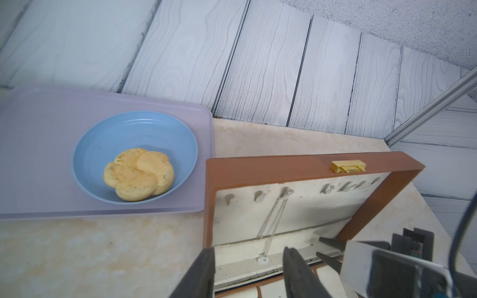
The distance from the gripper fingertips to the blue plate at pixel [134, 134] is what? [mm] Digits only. 333
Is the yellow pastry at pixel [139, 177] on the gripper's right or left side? left
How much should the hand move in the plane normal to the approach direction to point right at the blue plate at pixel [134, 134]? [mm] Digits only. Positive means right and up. [-217, -23]
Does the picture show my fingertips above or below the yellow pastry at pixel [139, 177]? below
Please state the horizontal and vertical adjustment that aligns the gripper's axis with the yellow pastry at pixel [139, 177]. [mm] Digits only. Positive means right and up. [-164, -57]
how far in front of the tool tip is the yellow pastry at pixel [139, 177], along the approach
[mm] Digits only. 158
